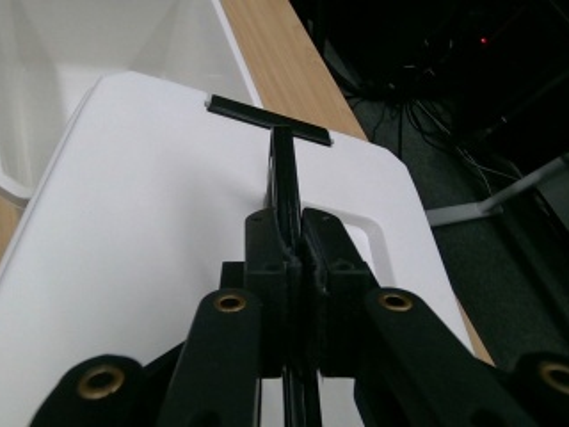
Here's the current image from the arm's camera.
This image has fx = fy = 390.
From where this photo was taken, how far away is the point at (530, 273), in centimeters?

about 159.9 centimeters

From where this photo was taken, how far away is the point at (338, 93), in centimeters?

about 56.8 centimeters

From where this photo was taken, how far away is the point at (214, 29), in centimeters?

about 34.3 centimeters

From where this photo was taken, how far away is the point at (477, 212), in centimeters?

about 158.8 centimeters

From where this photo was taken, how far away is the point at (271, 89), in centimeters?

about 51.0 centimeters

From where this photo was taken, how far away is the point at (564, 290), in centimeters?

about 163.8 centimeters

